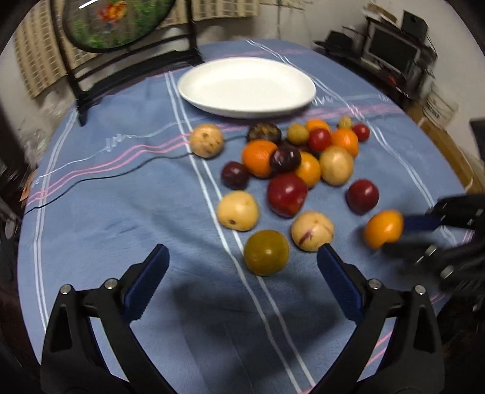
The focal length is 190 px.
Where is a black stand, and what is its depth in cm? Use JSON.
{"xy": [98, 88], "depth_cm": 32.6}
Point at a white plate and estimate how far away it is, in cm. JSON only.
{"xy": [243, 88], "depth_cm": 32.3}
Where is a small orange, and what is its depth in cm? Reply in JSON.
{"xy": [258, 151], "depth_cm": 19.7}
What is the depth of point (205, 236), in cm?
17.6
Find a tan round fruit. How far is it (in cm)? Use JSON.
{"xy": [312, 230], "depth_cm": 15.1}
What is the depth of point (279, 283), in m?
0.149
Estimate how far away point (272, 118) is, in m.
0.274
